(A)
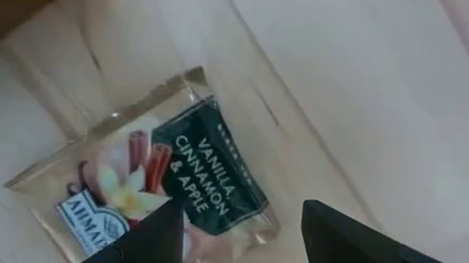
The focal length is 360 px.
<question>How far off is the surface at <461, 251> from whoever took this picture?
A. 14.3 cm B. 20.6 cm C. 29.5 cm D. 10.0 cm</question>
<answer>A. 14.3 cm</answer>
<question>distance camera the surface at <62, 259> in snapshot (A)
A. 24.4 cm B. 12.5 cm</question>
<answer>B. 12.5 cm</answer>
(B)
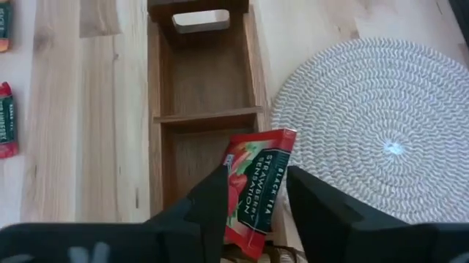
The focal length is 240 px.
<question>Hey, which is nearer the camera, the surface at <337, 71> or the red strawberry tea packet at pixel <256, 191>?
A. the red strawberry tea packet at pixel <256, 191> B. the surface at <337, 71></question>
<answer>A. the red strawberry tea packet at pixel <256, 191></answer>
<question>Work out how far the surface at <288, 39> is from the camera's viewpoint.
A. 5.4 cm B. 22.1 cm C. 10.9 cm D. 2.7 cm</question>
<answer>B. 22.1 cm</answer>
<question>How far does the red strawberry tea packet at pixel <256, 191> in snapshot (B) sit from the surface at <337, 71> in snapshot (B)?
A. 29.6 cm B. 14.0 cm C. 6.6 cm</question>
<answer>B. 14.0 cm</answer>
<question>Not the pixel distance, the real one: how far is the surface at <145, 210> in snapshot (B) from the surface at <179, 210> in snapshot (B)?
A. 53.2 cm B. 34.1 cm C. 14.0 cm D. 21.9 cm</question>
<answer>C. 14.0 cm</answer>
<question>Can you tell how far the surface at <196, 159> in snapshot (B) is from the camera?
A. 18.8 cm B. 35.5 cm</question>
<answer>A. 18.8 cm</answer>
